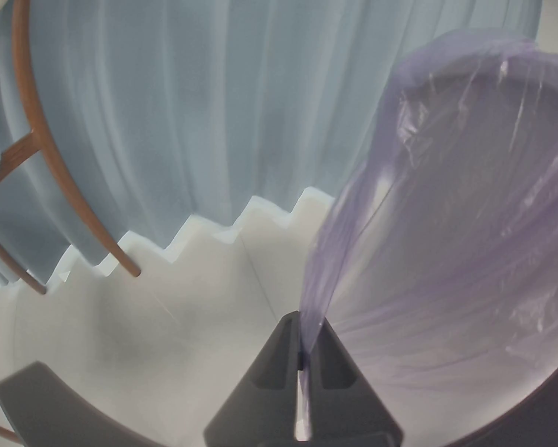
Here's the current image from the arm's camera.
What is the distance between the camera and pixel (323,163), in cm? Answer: About 58.3 centimetres from the camera.
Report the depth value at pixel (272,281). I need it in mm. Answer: 473 millimetres from the camera.
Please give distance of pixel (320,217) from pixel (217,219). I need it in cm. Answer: They're about 33.0 centimetres apart.
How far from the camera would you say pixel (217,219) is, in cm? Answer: The camera is 52.2 centimetres from pixel (217,219).
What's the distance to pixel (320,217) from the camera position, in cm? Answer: 63.9 centimetres, roughly.
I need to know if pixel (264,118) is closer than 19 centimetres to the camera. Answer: No
